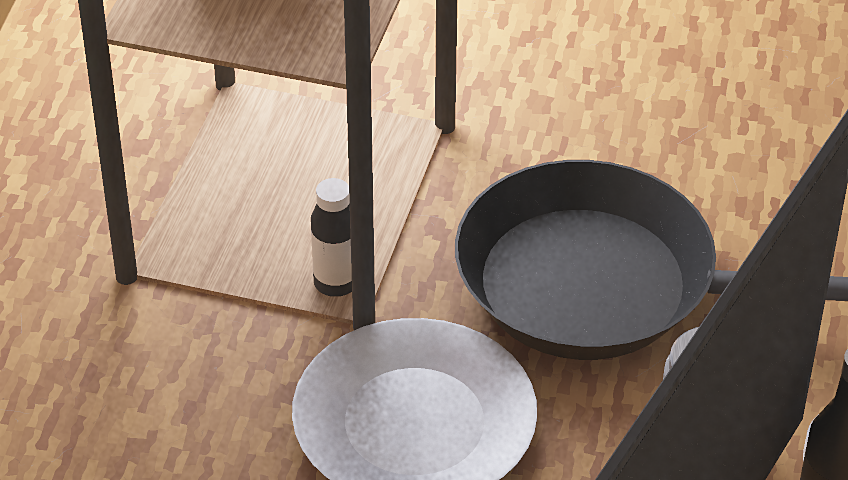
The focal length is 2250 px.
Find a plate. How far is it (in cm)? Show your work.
Pixel: (414, 404)
Opposite edges: (293, 399), (535, 399)
Span in the image = 535 − 293 = 242 px
Actual span ≈ 21.2 cm
Depth = focal length × actual span ÷ span in the image = 2250 × 21.2 ÷ 242 = 197.1 cm
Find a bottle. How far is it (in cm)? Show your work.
Pixel: (331, 238)
Opposite edges: (311, 238), (350, 237)
Span in the image = √((350 − 311)² + (238 − 237)²) = 39 px
Actual span ≈ 3.6 cm
Depth = focal length × actual span ÷ span in the image = 2250 × 3.6 ÷ 39 = 207.7 cm
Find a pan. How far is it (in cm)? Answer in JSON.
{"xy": [589, 258], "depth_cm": 211.7}
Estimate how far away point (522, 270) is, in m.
2.11
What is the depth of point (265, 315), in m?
2.07
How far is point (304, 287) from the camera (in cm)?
208.8
